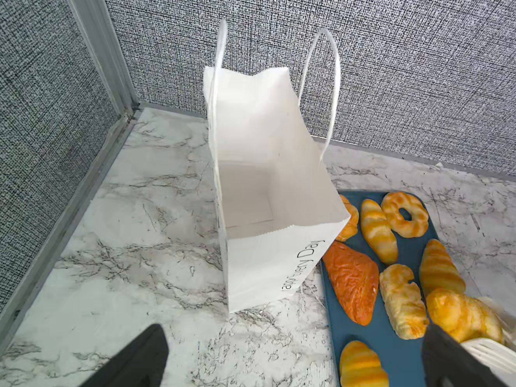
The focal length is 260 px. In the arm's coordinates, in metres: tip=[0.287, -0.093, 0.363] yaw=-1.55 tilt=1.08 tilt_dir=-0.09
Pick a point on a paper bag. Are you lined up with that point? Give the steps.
Paper bag: at (262, 266)
Spot straight below the gripper: (242, 372)
Gap right in the image ≈ 0.005 m
Gap up in the image ≈ 0.084 m
Image right, in the arm's axes = (cos(yaw), sin(yaw)) = (cos(-1.55), sin(-1.55)) = (0.021, -1.000)
Image up, in the arm's axes = (-sin(yaw), cos(yaw)) = (1.000, 0.021)
Move = gap right × image right + gap up × image up = 0.005 × (0.021, -1.000) + 0.084 × (1.000, 0.021) = (0.084, -0.003) m
New position = tip + move = (0.287, -0.093) + (0.084, -0.003) = (0.371, -0.096) m
Length of the move = √(0.084² + (-0.003)²) = 0.084 m
Lined up (within 0.02 m)? 0.084 ≥ 0.02, so no
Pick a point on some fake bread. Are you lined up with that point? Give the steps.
Fake bread: at (401, 302)
Spot straight below the gripper: (242, 372)
Gap right in the image ≈ 0.252 m
Gap up in the image ≈ 0.089 m
Image right, in the arm's axes = (cos(yaw), sin(yaw)) = (cos(-1.55), sin(-1.55)) = (0.021, -1.000)
Image up, in the arm's axes = (-sin(yaw), cos(yaw)) = (1.000, 0.021)
Move = gap right × image right + gap up × image up = 0.252 × (0.021, -1.000) + 0.089 × (1.000, 0.021) = (0.094, -0.250) m
New position = tip + move = (0.287, -0.093) + (0.094, -0.250) = (0.381, -0.343) m
Length of the move = √(0.094² + (-0.250)²) = 0.267 m
Lined up (within 0.02 m)? 0.267 ≥ 0.02, so no
